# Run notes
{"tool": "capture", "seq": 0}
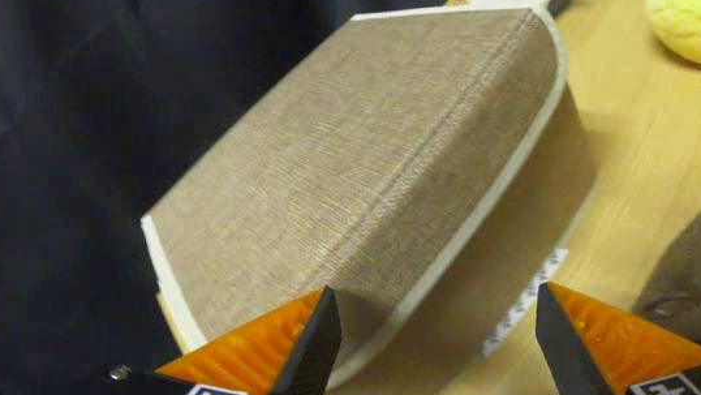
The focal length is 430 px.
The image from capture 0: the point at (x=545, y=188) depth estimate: 26 cm.
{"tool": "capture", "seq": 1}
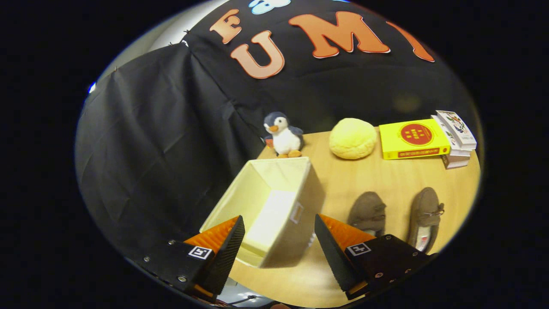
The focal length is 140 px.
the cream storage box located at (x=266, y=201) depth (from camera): 44 cm.
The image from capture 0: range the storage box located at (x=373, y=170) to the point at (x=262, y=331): 10 cm.
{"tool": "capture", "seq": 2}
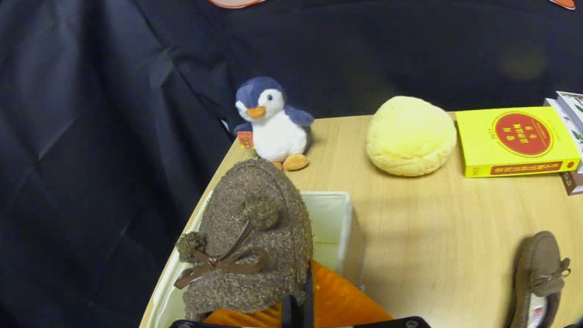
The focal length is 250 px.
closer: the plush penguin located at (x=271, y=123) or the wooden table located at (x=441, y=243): The wooden table.
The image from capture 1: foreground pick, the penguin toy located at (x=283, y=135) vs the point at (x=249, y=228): The point at (x=249, y=228).
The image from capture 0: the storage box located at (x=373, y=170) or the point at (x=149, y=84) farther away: The point at (x=149, y=84).
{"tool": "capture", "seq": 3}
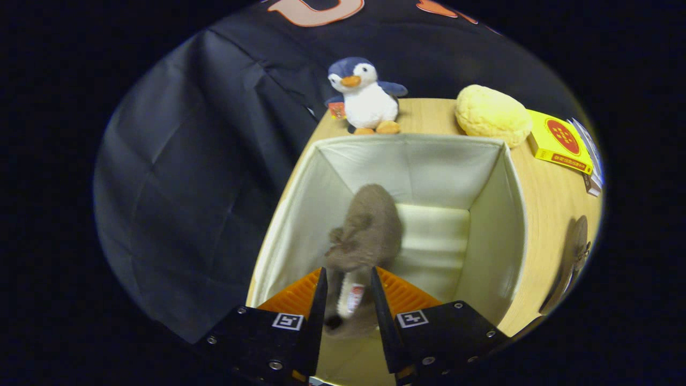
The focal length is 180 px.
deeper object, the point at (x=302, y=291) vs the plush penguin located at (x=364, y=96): The plush penguin located at (x=364, y=96).
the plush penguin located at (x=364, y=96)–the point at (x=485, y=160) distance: 30 cm.
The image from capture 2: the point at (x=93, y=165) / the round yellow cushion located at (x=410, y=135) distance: 86 cm.
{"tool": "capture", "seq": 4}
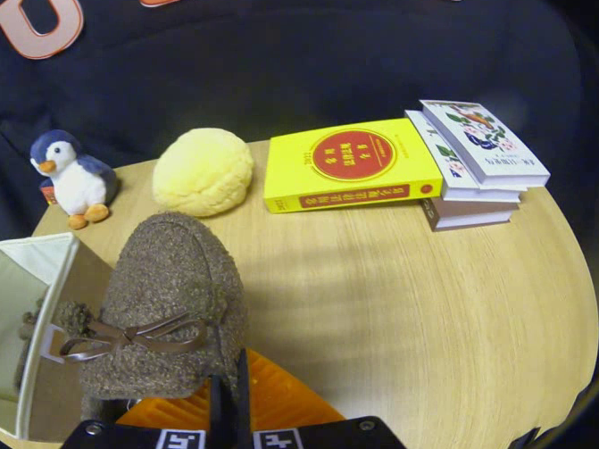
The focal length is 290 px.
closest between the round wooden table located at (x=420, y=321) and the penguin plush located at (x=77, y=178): The round wooden table.
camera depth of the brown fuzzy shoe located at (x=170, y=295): 13 cm.
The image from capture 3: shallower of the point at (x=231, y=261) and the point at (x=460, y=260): The point at (x=460, y=260).
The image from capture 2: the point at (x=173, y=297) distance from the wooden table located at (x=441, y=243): 39 cm.
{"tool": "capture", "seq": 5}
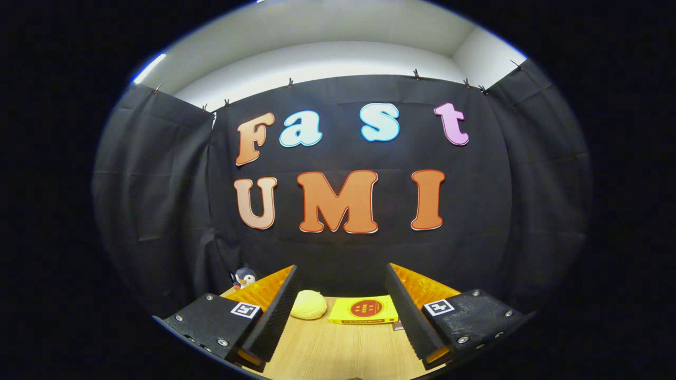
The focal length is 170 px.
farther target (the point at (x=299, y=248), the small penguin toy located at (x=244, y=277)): The point at (x=299, y=248).
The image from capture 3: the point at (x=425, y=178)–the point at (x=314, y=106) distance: 77 cm.
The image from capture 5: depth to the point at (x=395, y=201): 77 cm.
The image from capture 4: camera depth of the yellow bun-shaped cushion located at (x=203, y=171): 41 cm.
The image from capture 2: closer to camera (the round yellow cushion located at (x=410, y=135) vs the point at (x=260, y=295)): The point at (x=260, y=295).
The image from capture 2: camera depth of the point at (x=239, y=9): 56 cm.
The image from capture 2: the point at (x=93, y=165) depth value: 60 cm.
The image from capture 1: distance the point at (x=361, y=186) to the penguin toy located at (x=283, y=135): 37 cm.
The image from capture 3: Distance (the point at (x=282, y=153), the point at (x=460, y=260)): 85 cm.
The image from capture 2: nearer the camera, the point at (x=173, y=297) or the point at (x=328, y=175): The point at (x=173, y=297).
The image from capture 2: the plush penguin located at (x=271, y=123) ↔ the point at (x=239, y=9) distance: 44 cm.
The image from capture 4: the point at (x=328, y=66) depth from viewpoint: 52 cm.
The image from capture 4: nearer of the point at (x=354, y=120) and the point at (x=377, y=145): The point at (x=377, y=145).
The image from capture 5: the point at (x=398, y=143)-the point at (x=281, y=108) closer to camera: The point at (x=398, y=143).
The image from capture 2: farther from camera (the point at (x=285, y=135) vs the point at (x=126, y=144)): The point at (x=126, y=144).
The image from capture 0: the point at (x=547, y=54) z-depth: 21 cm.
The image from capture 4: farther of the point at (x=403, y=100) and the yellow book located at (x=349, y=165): The point at (x=403, y=100).
